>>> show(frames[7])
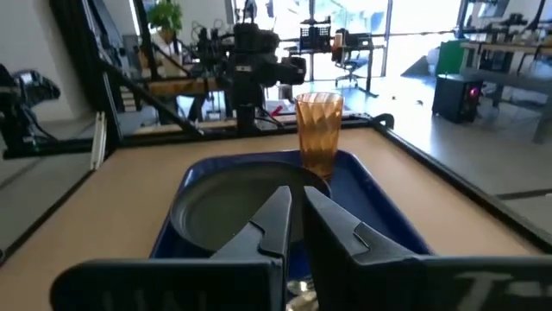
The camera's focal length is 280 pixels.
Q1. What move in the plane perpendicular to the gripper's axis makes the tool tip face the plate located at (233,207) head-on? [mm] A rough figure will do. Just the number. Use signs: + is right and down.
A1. (-80, 198)

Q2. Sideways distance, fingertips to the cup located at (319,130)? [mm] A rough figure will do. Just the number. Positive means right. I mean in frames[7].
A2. 74

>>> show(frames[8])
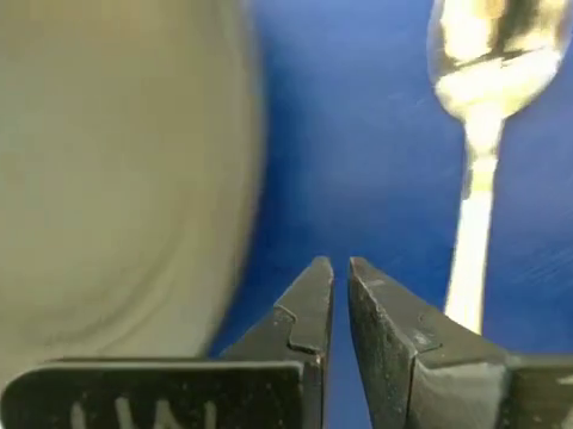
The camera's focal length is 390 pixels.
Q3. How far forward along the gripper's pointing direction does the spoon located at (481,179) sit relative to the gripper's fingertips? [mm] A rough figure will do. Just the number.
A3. 33

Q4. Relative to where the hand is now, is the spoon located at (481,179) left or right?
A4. right

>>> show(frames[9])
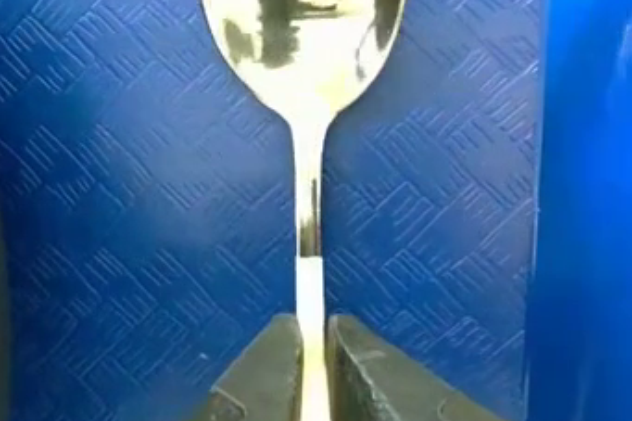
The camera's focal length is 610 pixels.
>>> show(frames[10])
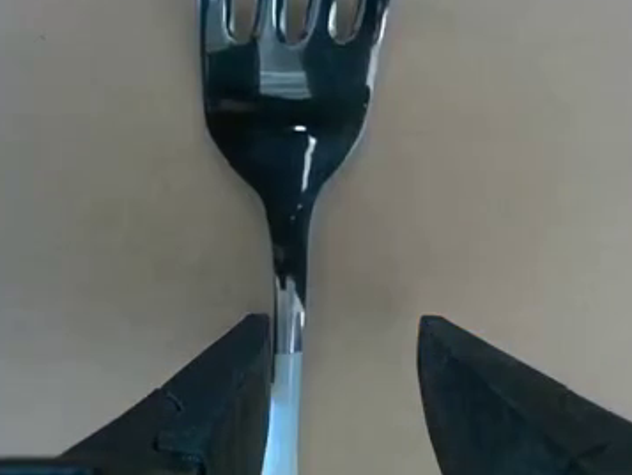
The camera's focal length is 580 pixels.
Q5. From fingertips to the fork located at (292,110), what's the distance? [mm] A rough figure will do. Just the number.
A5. 44

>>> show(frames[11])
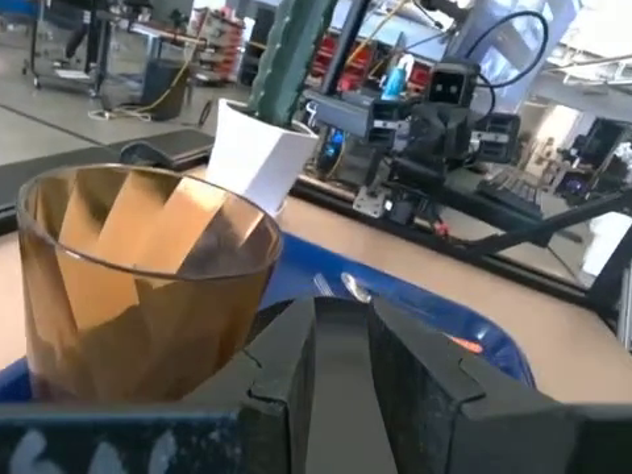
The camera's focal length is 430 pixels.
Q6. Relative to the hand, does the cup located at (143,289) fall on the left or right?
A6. left

